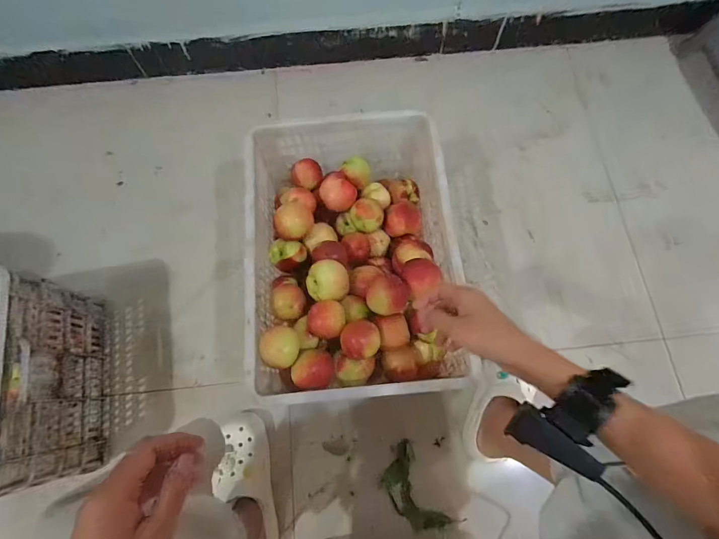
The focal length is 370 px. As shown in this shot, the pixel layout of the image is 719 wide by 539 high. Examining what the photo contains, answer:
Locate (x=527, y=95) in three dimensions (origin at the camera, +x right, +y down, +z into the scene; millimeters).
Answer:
(447, -462, 991)

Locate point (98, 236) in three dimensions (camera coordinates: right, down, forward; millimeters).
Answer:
(-606, -77, 868)

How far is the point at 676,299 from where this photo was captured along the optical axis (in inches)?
31.98

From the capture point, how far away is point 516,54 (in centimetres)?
100.6

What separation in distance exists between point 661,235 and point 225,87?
1141mm

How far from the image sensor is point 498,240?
836 mm

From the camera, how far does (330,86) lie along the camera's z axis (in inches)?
39.80

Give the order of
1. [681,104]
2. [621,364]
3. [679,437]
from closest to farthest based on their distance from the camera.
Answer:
1. [679,437]
2. [621,364]
3. [681,104]

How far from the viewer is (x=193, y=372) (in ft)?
2.585

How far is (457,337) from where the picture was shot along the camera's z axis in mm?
380

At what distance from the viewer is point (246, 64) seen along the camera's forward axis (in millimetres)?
1005

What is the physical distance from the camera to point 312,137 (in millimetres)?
726

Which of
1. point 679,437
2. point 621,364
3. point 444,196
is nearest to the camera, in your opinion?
point 679,437

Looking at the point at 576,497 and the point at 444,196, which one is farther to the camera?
the point at 444,196

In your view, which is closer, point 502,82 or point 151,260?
point 151,260

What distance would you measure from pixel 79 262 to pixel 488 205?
0.933 metres

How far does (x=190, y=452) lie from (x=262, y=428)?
0.449 metres

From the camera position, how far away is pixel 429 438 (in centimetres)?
74.3

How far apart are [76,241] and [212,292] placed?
1.121 feet

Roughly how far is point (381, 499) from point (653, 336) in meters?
0.669

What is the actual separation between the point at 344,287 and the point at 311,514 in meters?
0.449

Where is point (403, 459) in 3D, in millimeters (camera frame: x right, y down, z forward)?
(87, 375, 737)

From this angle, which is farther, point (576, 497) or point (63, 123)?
point (63, 123)
